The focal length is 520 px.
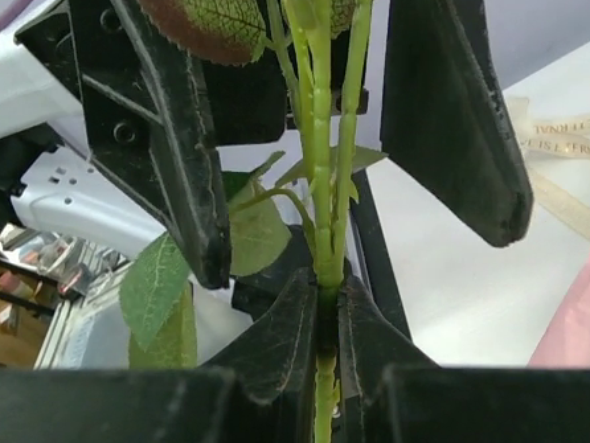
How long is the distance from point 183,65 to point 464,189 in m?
0.07

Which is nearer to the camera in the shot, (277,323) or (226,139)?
(277,323)

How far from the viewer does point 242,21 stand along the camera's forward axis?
0.378 ft

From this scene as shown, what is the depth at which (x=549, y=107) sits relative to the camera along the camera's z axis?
55.7 cm

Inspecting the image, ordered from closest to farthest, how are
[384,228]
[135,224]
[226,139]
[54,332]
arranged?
[226,139] < [135,224] < [384,228] < [54,332]

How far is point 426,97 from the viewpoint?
0.14 meters

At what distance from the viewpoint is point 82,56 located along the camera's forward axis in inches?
5.64

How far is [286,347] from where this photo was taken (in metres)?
0.09

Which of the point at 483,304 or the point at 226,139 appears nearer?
the point at 226,139

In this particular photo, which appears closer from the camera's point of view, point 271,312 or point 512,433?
point 512,433

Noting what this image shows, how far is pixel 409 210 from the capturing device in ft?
1.94

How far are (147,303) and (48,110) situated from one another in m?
0.24

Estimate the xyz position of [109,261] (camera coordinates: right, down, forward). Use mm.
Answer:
(-329, 71, 948)

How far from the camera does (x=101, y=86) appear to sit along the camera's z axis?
142 millimetres

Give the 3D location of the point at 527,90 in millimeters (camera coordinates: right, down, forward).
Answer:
(278, -157, 598)

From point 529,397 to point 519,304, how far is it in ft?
1.45

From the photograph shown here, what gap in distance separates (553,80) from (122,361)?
2.172 feet

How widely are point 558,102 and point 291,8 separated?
54.1 cm

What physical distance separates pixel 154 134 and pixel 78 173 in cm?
33.6

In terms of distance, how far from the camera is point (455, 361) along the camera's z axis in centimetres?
43.7

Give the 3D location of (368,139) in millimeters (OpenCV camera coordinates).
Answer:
(107, -119, 745)

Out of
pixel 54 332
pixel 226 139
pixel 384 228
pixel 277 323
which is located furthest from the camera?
pixel 54 332

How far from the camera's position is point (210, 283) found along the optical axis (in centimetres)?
10.2
